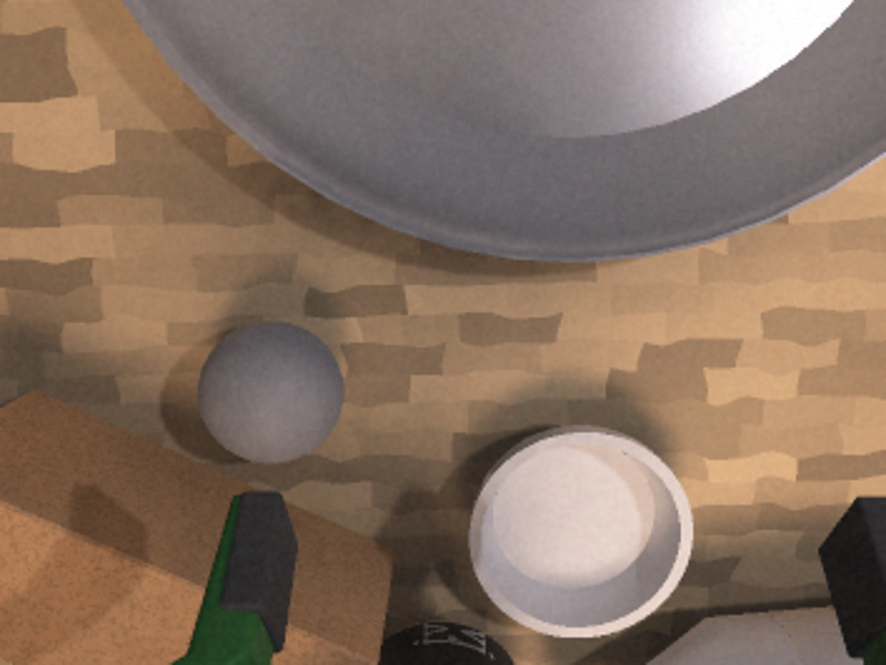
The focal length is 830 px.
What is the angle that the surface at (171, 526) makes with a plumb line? about 0 deg
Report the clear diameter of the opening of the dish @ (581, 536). about 5.8 centimeters
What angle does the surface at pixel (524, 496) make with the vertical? about 90 deg
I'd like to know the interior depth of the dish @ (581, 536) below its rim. about 1.6 centimeters
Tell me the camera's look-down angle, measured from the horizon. about 78 deg
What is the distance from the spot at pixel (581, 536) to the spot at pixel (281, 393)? about 10.6 centimeters
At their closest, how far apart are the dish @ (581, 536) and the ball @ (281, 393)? about 4.6 centimeters
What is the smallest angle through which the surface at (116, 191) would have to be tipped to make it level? about 0 deg
